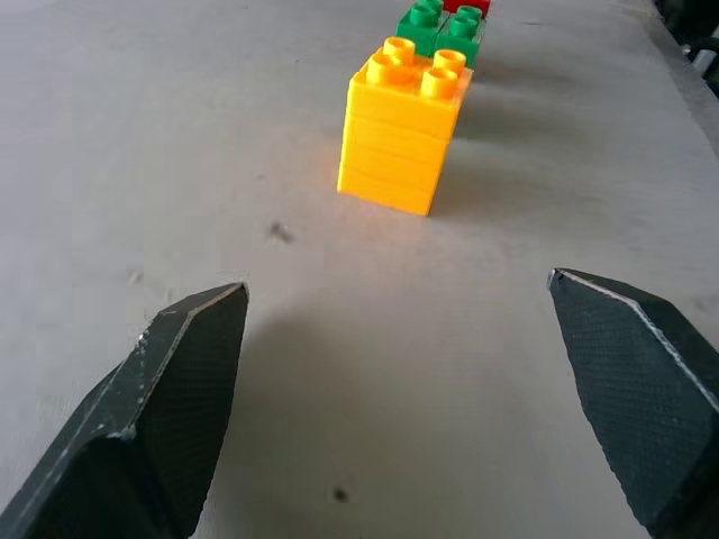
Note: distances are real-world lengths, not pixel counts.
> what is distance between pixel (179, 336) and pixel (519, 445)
Straight line: 70 mm.
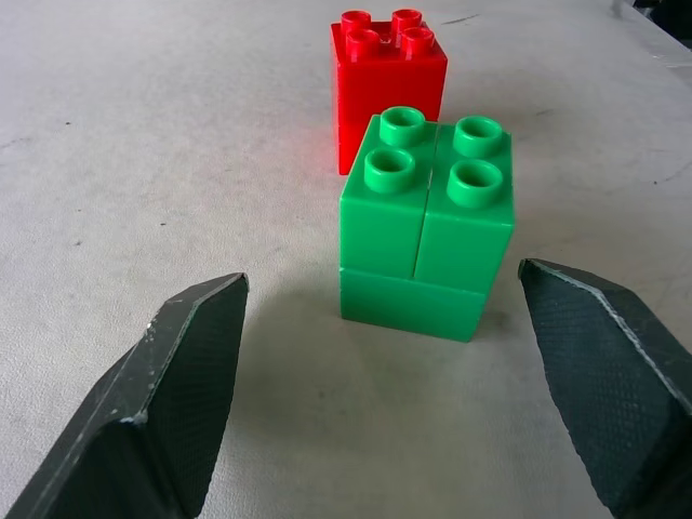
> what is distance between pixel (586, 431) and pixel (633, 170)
Straight line: 109 mm.
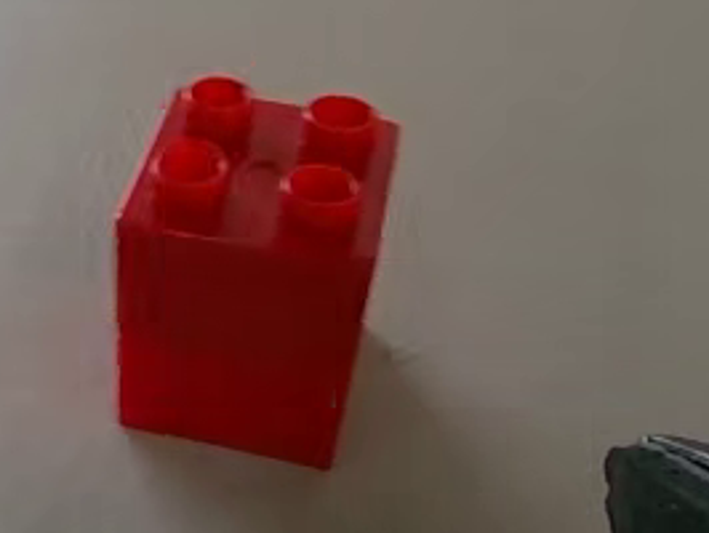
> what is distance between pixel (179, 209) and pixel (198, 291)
Straight line: 11 mm.
